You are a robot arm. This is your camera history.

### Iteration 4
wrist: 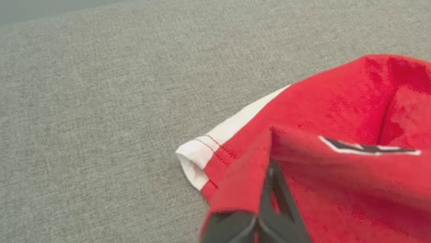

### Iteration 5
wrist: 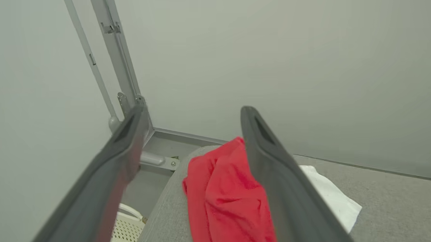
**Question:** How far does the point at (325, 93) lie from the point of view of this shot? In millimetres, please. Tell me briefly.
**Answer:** Maybe 598 millimeters.

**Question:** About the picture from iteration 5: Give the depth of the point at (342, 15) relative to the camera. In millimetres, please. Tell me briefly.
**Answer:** 476 millimeters from the camera.

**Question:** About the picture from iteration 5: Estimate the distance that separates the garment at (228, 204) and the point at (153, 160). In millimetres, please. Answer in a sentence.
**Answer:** They're about 507 millimeters apart.

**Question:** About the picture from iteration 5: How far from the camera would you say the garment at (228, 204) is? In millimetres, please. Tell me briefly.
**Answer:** 294 millimeters or so.

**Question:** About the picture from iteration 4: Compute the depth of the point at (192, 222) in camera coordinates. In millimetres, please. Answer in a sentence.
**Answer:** It's 172 millimeters away.

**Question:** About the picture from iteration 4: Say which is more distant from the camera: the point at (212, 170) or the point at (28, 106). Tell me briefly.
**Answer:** Farther: the point at (28, 106)

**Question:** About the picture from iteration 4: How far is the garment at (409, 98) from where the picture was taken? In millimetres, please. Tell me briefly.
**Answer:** About 191 millimeters.

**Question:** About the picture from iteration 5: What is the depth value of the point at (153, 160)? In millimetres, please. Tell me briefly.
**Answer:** 751 millimeters.

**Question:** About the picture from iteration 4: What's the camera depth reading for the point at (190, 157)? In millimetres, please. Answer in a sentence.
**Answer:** The camera is 175 millimeters from the point at (190, 157).

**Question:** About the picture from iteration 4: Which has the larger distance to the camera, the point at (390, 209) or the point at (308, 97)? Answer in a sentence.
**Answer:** The point at (308, 97) is deeper.

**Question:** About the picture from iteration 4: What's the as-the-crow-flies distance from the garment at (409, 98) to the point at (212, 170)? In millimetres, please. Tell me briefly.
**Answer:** Somewhere around 119 millimeters.

